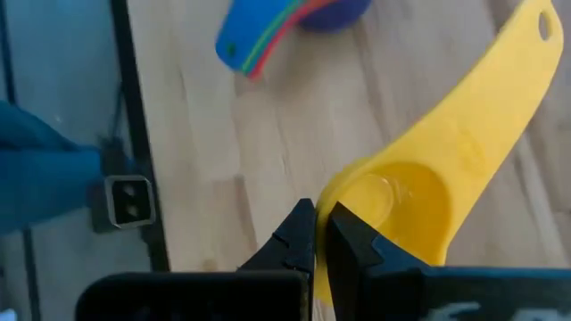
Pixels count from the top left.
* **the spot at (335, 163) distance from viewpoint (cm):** 24
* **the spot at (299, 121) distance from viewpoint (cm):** 25
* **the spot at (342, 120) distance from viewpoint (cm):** 24
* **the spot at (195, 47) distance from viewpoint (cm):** 28
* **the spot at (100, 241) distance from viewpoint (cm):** 128
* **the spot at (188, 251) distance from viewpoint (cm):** 28
